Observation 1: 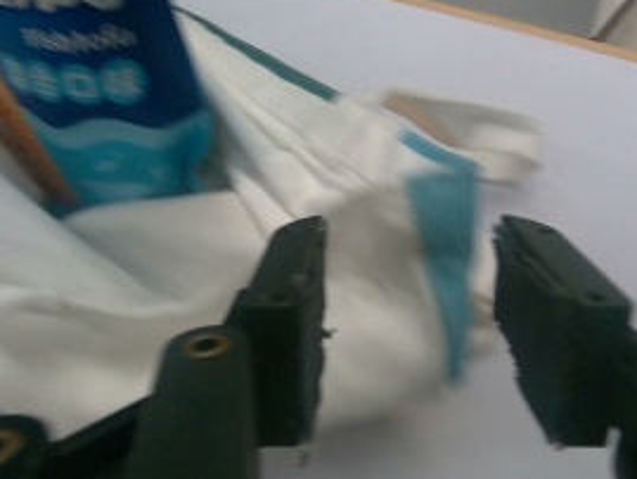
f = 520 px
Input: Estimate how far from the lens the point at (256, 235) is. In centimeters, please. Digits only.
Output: 21.1
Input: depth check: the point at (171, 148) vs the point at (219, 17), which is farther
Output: point at (219, 17)
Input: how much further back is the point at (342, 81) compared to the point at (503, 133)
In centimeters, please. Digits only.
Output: 10.9
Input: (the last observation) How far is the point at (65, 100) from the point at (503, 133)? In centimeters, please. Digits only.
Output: 20.5
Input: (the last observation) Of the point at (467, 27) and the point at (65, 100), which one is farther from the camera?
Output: point at (467, 27)
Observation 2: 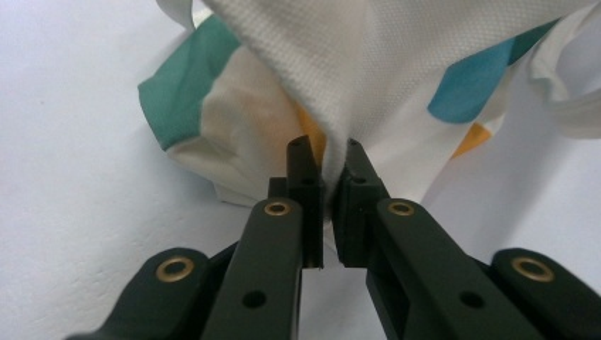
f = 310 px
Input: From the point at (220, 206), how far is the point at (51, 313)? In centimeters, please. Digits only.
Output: 7.5
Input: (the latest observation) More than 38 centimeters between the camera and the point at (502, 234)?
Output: no
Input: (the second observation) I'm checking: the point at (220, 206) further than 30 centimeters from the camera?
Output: no
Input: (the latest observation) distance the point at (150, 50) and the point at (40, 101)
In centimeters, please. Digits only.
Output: 6.5
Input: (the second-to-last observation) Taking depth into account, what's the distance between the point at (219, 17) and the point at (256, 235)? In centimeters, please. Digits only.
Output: 33.8
